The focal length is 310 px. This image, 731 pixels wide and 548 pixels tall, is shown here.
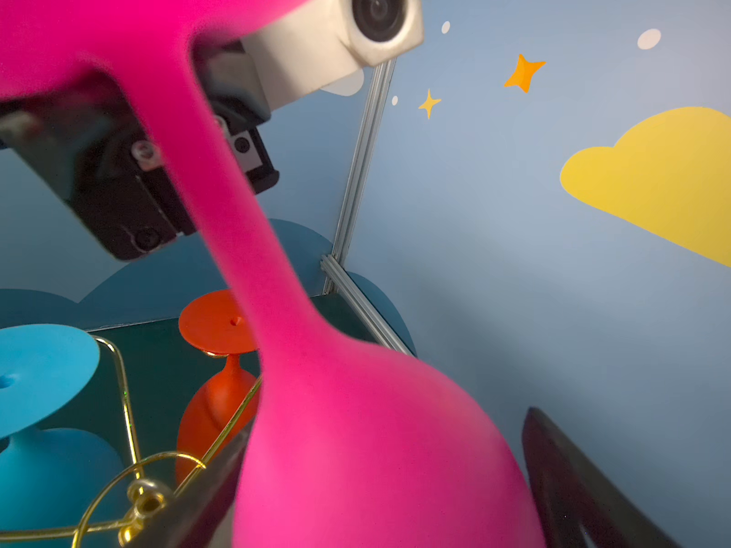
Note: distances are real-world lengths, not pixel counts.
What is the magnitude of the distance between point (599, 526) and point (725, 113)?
439 mm

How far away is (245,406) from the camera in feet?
0.854

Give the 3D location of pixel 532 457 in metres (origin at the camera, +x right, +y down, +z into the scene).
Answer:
(0.048, 0.049, 0.087)

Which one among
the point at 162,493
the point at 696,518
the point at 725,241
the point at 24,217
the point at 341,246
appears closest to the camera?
the point at 162,493

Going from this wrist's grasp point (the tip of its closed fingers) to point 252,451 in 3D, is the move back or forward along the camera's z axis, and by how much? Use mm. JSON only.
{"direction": "back", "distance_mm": 26}

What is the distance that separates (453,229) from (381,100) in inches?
14.49

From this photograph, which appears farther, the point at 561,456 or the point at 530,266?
the point at 530,266

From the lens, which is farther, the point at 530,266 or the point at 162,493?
the point at 530,266

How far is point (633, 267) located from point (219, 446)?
46.9 cm

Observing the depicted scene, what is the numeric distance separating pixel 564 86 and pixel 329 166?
52.6cm

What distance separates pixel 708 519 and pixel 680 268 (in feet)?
0.876

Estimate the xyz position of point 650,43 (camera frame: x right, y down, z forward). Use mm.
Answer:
(339, -256, 320)

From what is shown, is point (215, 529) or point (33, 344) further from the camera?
point (33, 344)

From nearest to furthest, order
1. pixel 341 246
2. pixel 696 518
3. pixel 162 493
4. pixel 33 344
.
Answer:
pixel 162 493, pixel 33 344, pixel 696 518, pixel 341 246

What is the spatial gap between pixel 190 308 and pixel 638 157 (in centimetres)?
50.5

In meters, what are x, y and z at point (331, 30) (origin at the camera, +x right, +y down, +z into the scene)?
(-0.014, -0.097, 0.126)

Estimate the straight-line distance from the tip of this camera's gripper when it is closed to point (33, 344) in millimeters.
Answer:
231

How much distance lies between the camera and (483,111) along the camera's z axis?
50.9cm

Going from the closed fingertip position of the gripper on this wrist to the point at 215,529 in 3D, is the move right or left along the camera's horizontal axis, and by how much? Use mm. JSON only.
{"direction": "left", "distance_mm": 42}

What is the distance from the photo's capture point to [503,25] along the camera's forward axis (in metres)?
0.464

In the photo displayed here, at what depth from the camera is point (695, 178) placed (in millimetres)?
306

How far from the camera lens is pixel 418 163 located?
647 millimetres

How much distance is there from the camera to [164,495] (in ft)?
0.230

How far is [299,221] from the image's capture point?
0.800m

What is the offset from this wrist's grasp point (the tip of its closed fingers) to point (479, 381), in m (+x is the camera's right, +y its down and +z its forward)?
(0.207, 0.142, 0.475)

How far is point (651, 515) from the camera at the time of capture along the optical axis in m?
0.381

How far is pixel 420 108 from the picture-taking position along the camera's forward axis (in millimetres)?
631
